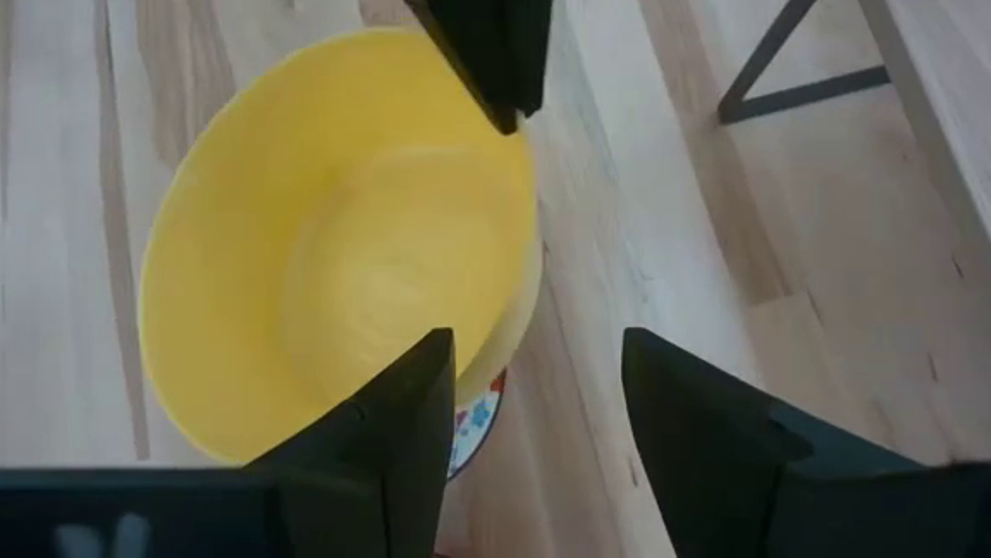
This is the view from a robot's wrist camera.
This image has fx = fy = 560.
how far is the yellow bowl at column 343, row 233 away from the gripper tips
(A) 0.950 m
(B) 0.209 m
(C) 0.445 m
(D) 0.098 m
D
